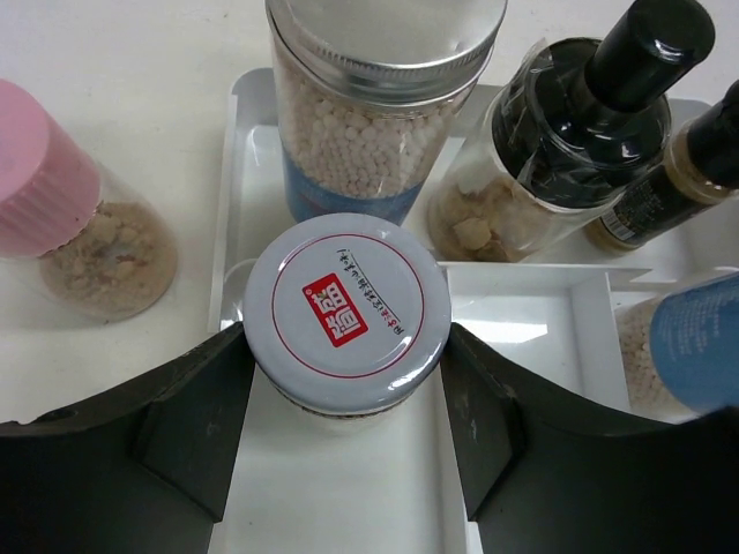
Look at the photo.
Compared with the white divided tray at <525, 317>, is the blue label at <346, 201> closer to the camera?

yes

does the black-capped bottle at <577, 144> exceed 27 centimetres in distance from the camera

no

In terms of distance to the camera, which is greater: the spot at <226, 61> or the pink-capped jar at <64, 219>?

the spot at <226, 61>

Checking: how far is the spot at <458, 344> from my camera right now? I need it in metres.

about 0.121 metres

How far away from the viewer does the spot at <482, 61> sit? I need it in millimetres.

about 110 millimetres

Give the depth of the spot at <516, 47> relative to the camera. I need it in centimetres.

about 30.0 centimetres

